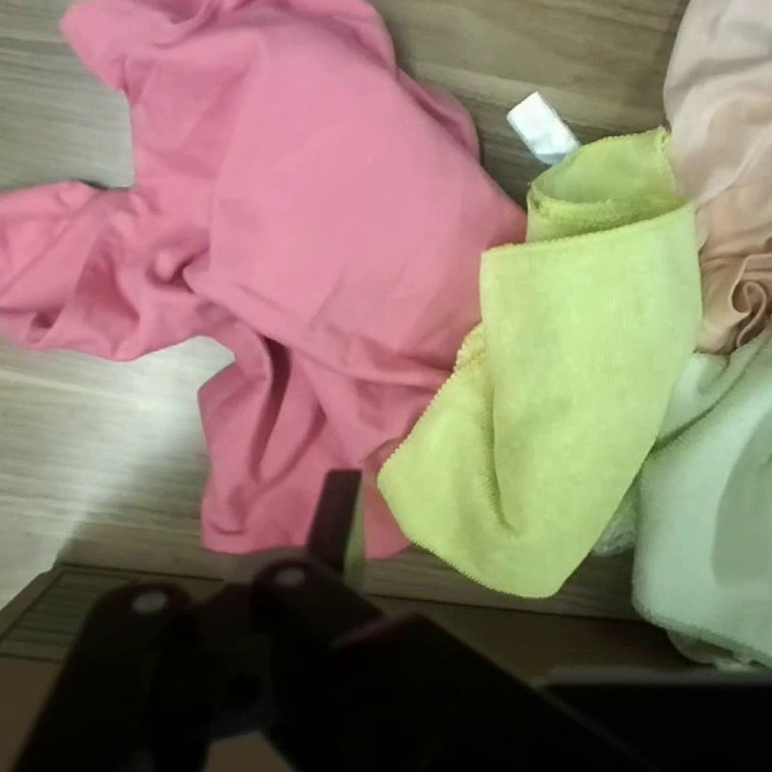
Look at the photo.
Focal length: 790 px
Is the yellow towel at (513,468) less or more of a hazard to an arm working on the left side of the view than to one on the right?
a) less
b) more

a

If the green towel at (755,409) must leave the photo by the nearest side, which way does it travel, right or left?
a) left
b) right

b

